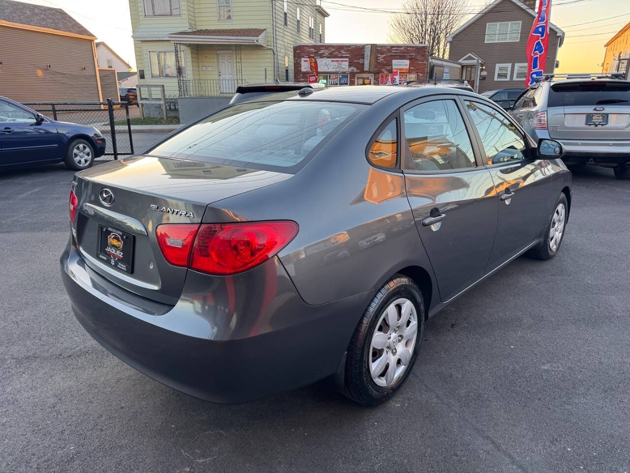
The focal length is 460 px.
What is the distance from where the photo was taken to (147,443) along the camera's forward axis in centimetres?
230

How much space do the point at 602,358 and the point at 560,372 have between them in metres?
0.39

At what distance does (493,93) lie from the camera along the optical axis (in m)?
19.5

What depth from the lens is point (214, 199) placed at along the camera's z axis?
1899 mm

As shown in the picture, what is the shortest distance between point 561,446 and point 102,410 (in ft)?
7.85

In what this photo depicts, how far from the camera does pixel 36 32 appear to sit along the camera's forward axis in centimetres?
2681

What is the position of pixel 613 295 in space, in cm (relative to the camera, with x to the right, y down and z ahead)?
(256, 51, 398)

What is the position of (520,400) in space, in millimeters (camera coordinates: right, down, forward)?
(1163, 929, 2625)

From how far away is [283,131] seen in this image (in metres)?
2.72

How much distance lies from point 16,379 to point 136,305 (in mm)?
1297

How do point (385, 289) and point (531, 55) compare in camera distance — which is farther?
point (531, 55)

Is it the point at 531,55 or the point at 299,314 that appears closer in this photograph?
the point at 299,314

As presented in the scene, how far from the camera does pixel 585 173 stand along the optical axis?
955 centimetres

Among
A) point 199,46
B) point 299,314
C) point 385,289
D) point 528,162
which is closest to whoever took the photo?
point 299,314

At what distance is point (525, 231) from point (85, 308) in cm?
335

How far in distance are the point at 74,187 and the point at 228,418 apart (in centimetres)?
153

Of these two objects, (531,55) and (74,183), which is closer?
(74,183)

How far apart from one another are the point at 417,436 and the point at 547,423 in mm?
706

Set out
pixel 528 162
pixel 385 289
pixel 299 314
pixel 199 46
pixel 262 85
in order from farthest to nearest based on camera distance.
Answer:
pixel 199 46
pixel 262 85
pixel 528 162
pixel 385 289
pixel 299 314

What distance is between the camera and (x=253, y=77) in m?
24.9

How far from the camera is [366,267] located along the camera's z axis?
2213 mm

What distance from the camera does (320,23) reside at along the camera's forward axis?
34.6 meters

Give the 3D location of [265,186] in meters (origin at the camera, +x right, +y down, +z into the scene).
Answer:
(-0.22, -0.22, 2.02)
